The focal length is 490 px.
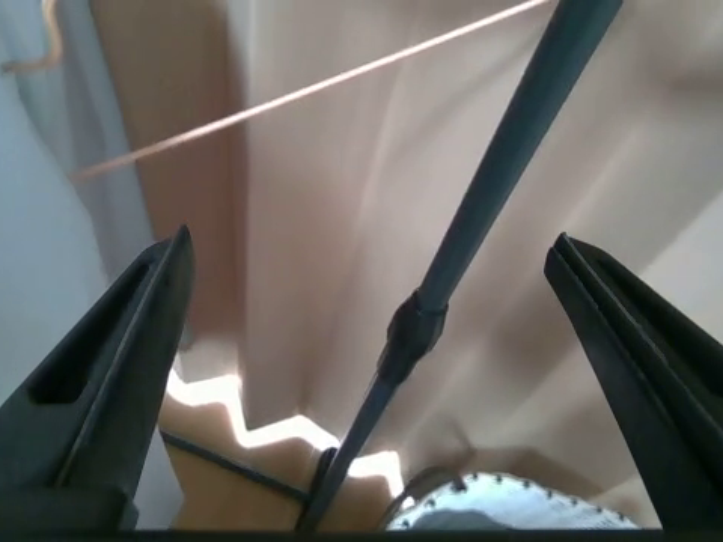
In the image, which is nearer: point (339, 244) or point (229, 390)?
point (339, 244)

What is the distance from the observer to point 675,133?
1.052 ft

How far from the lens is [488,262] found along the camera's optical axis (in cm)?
46.6

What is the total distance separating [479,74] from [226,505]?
3.013ft

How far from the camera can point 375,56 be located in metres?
0.363

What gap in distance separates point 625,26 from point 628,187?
11.5 cm

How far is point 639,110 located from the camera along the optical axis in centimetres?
31.9

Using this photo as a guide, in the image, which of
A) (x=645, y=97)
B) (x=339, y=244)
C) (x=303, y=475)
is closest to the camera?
(x=645, y=97)

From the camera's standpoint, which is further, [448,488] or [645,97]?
[448,488]

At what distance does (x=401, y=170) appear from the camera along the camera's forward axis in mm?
431

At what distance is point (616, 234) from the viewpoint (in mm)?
388

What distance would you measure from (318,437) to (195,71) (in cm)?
83.0

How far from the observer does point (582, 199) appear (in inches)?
14.87

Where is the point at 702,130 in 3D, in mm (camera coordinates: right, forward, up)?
(215, 314, 89)

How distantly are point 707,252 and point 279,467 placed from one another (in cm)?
88.5

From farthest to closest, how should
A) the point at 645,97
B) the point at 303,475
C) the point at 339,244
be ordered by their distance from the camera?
the point at 303,475, the point at 339,244, the point at 645,97

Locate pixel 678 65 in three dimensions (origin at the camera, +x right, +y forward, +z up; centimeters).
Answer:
(18.7, 29.3, 12.1)

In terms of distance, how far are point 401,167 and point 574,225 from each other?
149 millimetres

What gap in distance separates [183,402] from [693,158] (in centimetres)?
99.0

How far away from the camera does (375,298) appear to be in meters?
0.601

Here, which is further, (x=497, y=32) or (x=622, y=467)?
(x=622, y=467)

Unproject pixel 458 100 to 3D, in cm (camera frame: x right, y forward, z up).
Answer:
(7.1, 35.7, 12.4)

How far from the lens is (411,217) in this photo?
1.539ft
